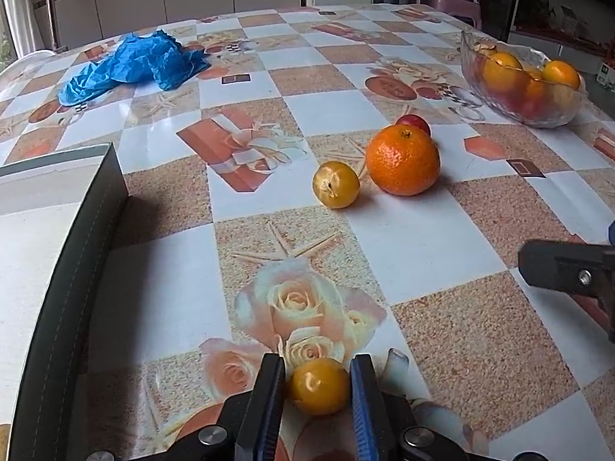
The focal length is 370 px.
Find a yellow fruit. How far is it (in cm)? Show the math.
Position in the image: (318, 387)
Edges: (315, 359), (323, 415)
Size in the image = √((323 − 315)² + (415 − 359)²) = 57 px
Real size ≈ 1.8 cm
Distance from the camera = focal length × real size / size in the image = 370 × 1.8 / 57 = 11.7 cm
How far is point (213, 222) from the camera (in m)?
0.177
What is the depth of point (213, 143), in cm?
22.4
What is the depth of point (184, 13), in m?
1.201
